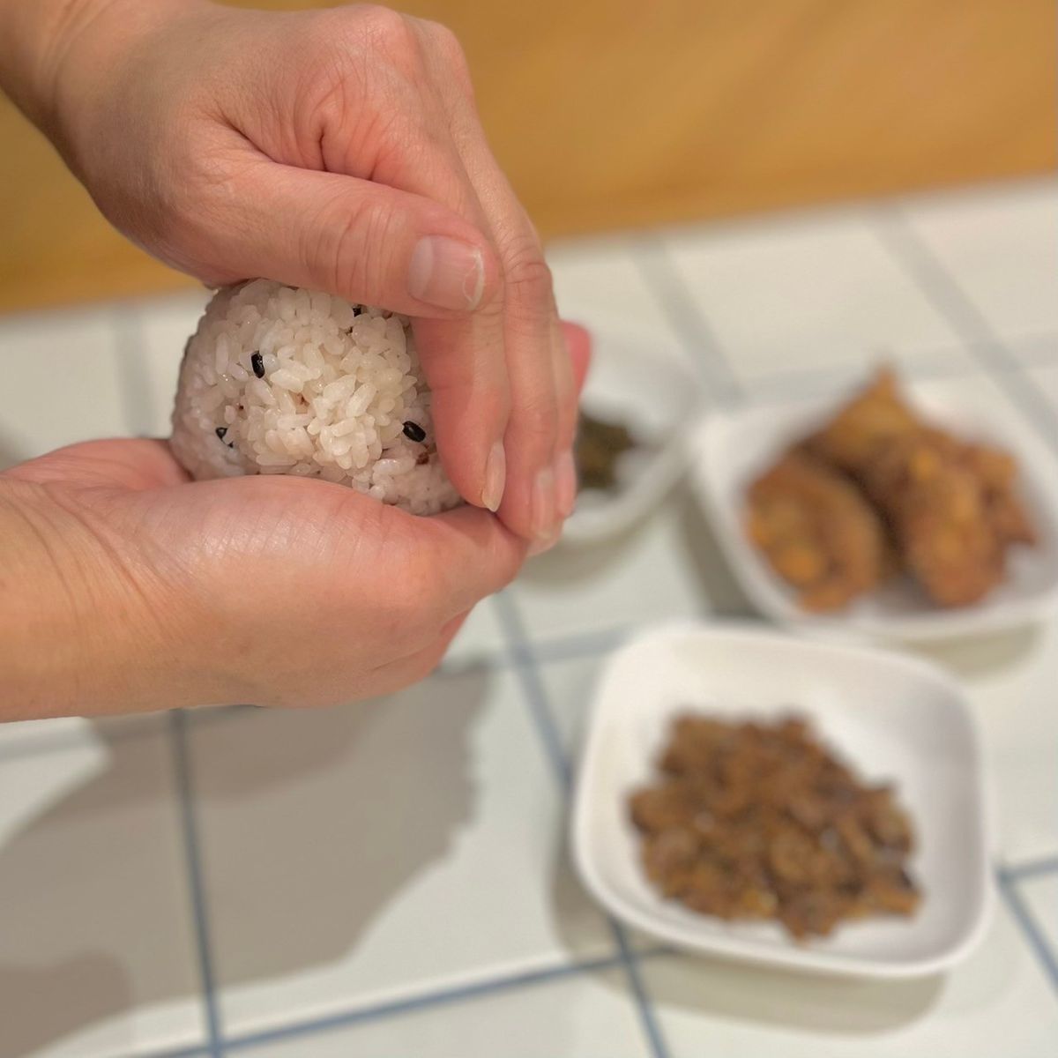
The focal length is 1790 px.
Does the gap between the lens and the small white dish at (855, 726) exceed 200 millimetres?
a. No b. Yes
b

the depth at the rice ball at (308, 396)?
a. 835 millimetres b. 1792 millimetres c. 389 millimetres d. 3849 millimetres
c

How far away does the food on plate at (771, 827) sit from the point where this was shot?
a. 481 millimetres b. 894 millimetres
a

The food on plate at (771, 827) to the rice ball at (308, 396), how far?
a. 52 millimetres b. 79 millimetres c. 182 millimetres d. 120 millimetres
c

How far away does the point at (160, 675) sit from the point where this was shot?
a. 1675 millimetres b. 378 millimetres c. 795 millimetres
b

